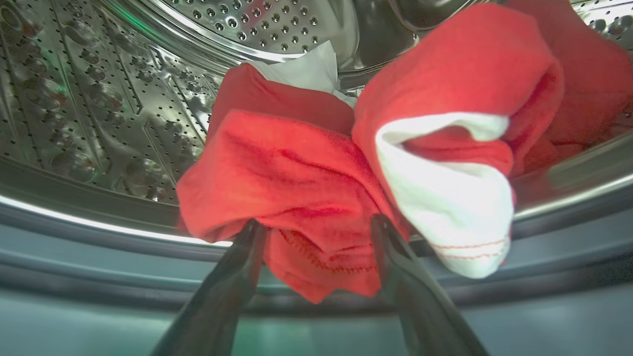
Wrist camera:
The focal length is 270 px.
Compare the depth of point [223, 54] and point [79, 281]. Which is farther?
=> Point [223, 54]
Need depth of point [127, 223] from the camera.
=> 0.129 m
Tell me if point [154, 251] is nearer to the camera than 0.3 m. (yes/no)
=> Yes
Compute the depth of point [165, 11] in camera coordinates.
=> 0.332 m
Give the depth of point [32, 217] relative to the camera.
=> 0.117 m
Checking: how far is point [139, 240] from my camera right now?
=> 0.127 m
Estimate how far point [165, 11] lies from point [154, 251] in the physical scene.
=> 0.332 m
